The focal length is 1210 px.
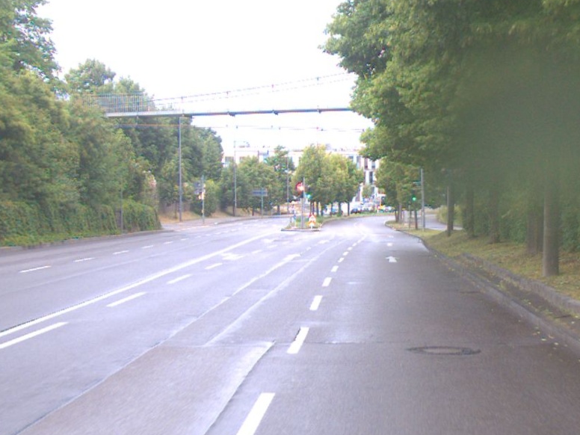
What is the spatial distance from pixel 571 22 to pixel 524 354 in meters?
5.82

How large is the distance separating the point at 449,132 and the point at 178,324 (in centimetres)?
2987

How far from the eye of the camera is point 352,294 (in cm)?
2246

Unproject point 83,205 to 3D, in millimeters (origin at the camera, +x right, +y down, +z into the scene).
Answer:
(-9259, -502, 55949)

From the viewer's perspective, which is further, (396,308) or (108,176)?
(108,176)

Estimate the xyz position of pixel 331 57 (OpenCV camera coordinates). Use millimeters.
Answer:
(1013, -3732, 29519)

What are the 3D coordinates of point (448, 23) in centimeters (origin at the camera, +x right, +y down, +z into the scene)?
(233, -273, 1765)

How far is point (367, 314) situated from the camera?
18.4 meters

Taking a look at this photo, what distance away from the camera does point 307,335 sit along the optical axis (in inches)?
602

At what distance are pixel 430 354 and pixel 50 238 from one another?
35.3 m

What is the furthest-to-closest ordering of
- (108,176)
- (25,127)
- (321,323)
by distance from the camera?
(108,176) → (25,127) → (321,323)

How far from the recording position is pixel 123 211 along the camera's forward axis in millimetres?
66816

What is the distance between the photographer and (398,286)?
24722 millimetres

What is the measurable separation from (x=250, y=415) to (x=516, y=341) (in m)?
6.00

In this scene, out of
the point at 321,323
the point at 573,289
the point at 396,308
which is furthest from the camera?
the point at 396,308

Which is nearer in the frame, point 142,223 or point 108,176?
point 108,176

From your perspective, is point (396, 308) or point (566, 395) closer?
point (566, 395)

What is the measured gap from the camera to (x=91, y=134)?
5706 cm

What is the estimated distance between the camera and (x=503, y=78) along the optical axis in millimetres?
28544

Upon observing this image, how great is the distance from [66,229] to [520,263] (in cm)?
2837

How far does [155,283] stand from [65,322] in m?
8.47

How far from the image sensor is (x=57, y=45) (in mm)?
73486

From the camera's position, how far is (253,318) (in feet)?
57.1
